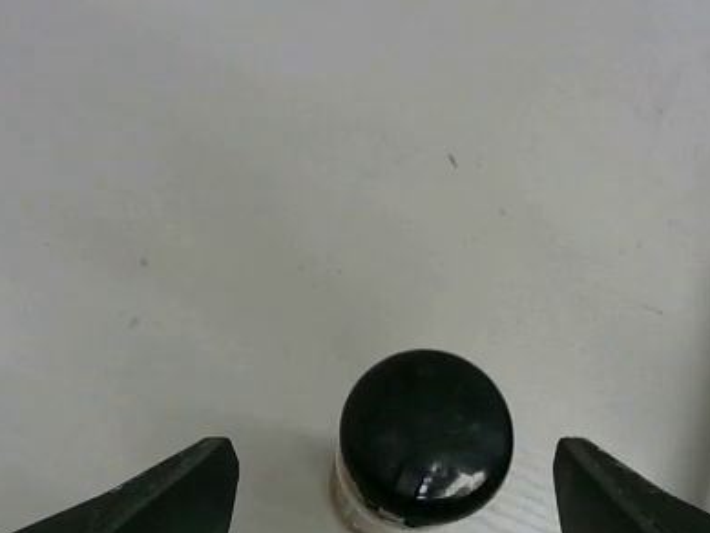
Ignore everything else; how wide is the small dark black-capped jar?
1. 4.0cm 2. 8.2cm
1
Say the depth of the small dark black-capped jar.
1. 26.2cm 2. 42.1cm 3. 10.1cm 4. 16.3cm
4
